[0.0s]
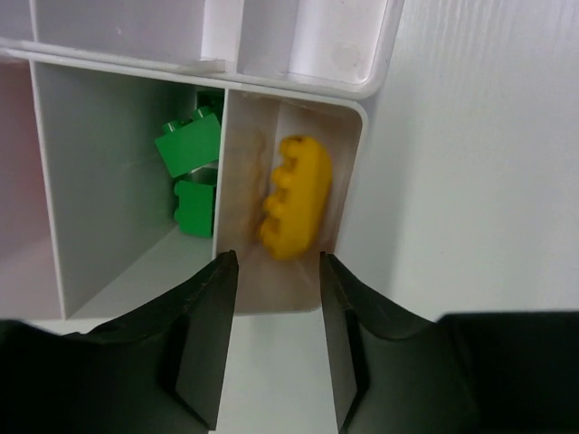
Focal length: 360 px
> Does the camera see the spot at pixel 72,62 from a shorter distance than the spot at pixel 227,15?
Yes.
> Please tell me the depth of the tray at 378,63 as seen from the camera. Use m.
0.184 meters.
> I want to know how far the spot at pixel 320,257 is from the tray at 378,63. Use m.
0.106 meters.
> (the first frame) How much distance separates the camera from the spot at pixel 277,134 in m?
0.201 meters.
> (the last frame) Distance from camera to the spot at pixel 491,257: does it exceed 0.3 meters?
No.
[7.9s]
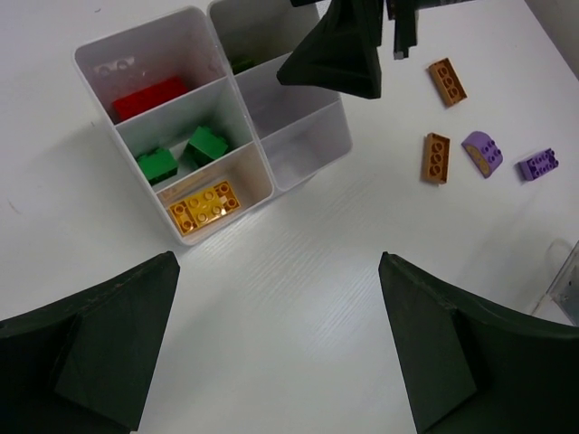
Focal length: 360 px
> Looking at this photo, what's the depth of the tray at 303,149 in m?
0.411 meters.
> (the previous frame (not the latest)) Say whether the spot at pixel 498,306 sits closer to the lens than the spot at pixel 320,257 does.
No.
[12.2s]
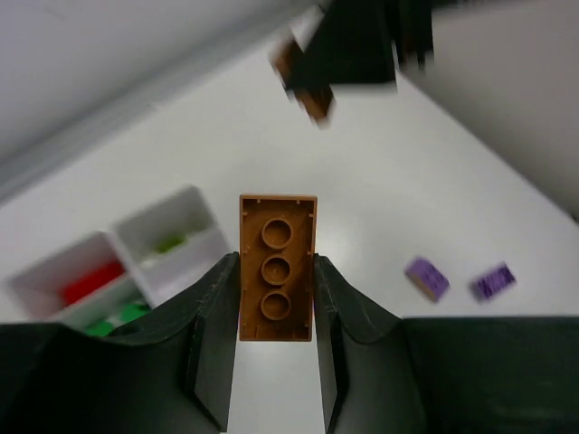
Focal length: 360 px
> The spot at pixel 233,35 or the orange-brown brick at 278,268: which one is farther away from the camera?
The spot at pixel 233,35.
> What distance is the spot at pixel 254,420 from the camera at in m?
0.417 meters.
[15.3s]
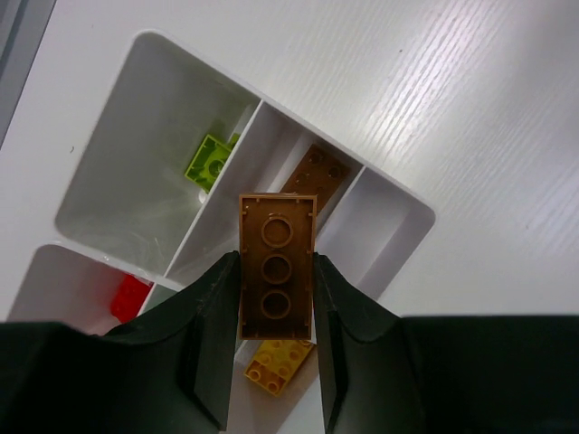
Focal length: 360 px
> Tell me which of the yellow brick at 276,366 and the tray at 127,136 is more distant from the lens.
The yellow brick.
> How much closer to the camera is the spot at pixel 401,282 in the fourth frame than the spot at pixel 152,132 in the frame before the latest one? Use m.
0.280 meters.
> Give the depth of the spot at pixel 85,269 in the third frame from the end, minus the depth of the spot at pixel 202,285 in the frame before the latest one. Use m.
0.219 meters.
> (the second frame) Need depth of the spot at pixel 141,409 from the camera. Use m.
0.117 meters.
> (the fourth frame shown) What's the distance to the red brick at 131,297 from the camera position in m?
0.243 meters.
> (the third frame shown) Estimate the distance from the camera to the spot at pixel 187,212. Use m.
0.422 meters.
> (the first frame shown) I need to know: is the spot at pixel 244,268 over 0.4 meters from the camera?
No.
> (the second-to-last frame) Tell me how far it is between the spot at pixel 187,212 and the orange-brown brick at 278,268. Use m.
0.305 meters.
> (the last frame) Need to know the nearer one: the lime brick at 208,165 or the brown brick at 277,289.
The brown brick.
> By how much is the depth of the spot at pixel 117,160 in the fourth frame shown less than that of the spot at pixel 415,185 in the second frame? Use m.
0.301 meters.
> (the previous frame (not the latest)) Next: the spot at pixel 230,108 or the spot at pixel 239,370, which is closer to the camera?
The spot at pixel 239,370.
